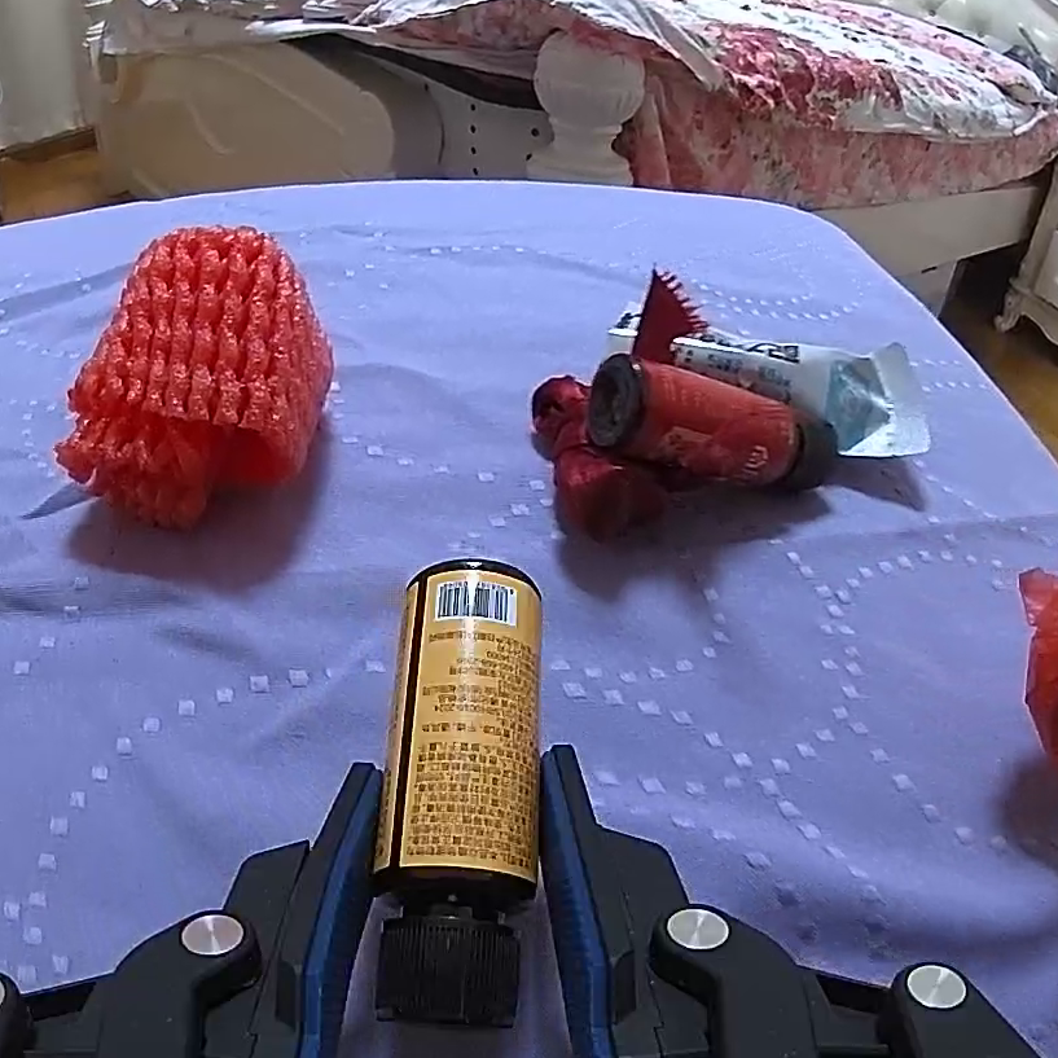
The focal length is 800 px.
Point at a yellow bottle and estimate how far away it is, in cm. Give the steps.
Location: (469, 720)
Edges: (381, 791), (539, 792)
Span in the image = √((539 - 381)² + (792 - 791)²) = 158 px
True span ≈ 2.2 cm
Distance = focal length × true span / span in the image = 800 × 2.2 / 158 = 11.1 cm
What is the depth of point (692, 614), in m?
0.174
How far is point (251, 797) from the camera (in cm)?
14.2
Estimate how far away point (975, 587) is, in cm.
18.0
